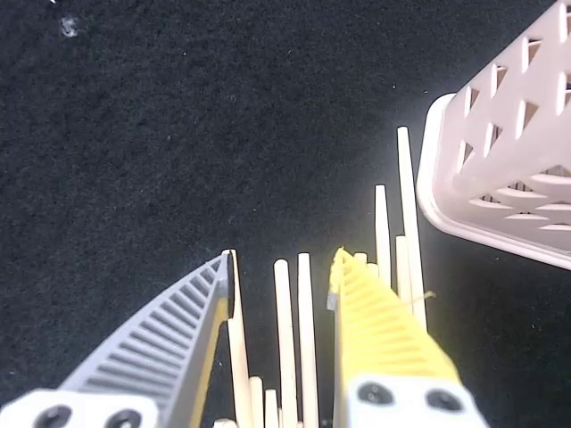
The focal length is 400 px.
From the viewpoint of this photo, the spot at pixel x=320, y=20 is 205 millimetres away.
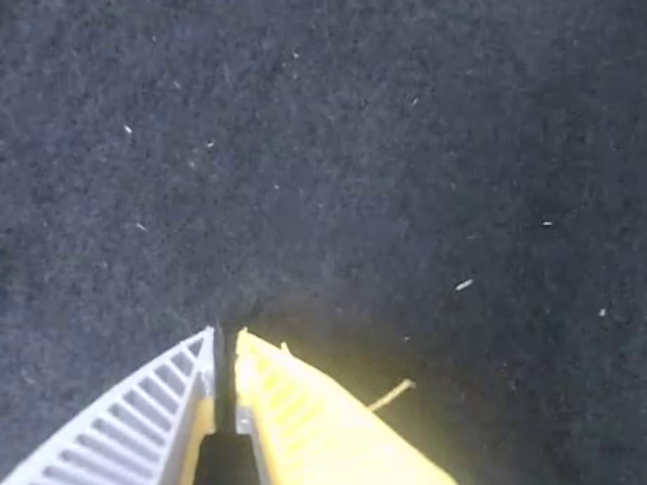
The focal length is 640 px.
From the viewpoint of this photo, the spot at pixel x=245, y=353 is 120 millimetres away.
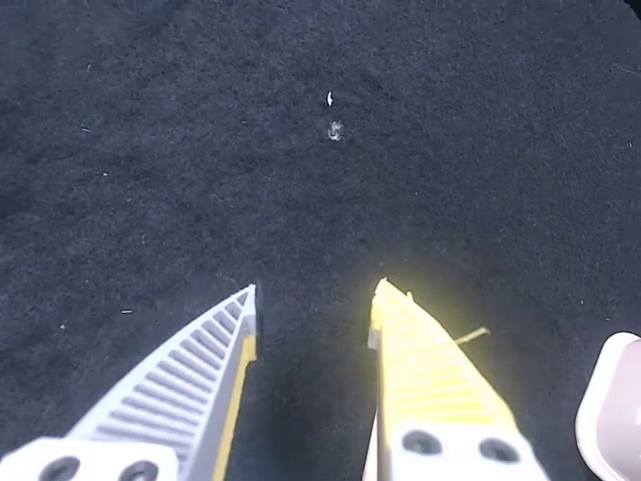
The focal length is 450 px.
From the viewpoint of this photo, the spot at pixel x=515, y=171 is 237 millimetres away.
